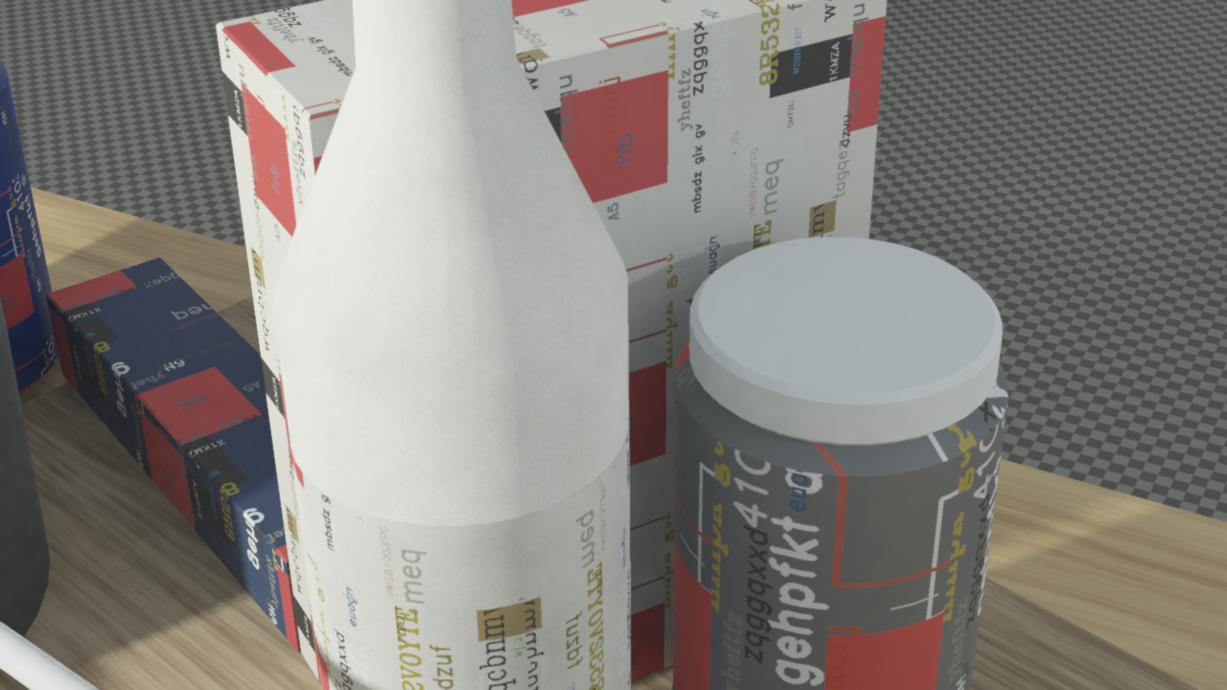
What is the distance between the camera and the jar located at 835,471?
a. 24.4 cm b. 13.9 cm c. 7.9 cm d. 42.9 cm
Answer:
d
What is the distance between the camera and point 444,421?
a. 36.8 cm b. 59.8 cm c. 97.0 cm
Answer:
a
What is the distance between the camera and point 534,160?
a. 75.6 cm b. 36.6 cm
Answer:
b
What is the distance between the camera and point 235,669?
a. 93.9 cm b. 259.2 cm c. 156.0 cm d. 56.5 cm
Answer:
d
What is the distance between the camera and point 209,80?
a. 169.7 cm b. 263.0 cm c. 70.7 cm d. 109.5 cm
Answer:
b
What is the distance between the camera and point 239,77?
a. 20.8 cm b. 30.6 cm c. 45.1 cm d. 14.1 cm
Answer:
c
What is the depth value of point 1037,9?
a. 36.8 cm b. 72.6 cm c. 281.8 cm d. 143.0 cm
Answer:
c
